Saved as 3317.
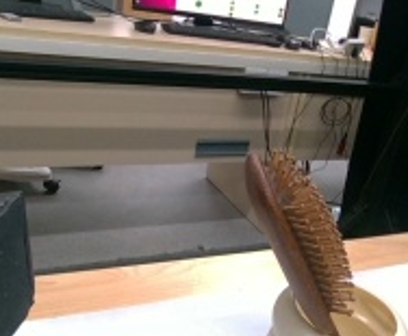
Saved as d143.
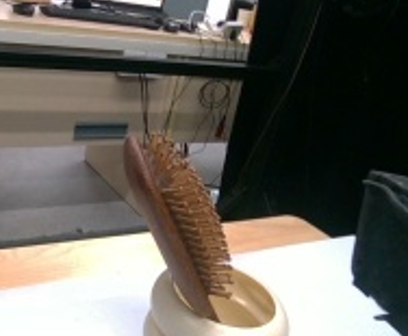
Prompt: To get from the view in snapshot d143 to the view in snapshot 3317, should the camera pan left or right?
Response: Left.

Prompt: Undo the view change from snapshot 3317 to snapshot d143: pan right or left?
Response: Left.

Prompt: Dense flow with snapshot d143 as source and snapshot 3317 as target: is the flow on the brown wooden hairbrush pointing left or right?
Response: Right.

